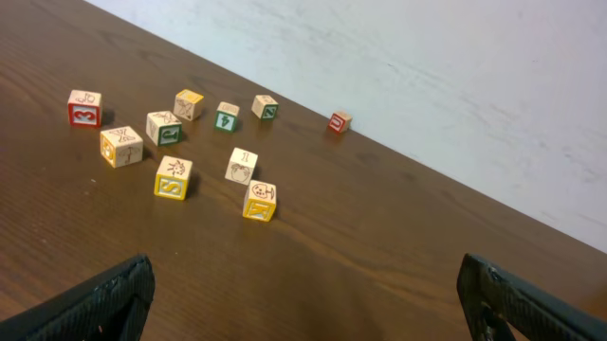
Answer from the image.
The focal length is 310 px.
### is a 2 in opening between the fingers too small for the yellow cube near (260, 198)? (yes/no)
No.

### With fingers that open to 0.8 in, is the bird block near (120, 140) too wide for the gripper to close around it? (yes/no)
Yes.

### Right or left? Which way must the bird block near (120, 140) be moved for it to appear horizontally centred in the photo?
right

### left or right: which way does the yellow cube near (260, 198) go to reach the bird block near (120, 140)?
left

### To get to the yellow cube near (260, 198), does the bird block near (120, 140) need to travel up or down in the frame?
down

